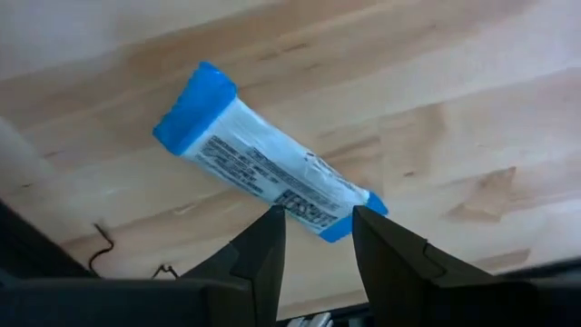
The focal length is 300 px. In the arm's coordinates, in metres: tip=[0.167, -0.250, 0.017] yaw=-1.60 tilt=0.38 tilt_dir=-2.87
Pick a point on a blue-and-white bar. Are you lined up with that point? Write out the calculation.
Blue-and-white bar: at (263, 177)
Spot straight below the gripper: (315, 198)
Offset right in the image ≈ -0.019 m
Offset up in the image ≈ 0.012 m
Image right, in the arm's axes = (cos(yaw), sin(yaw)) = (cos(-1.60), sin(-1.60)) = (-0.029, -1.000)
Image up, in the arm's axes = (-sin(yaw), cos(yaw)) = (1.000, -0.029)
Move = offset right * image right + offset up * image up = -0.019 * (-0.029, -1.000) + 0.012 * (1.000, -0.029) = (0.013, 0.019) m
Target = tip + move = (0.167, -0.250) + (0.013, 0.019) = (0.180, -0.231) m
Distance to move = sqrt(0.013^2 + 0.019^2) = 0.023 m
Lined up (within 0.02 m)? 0.023 >= 0.02, so no
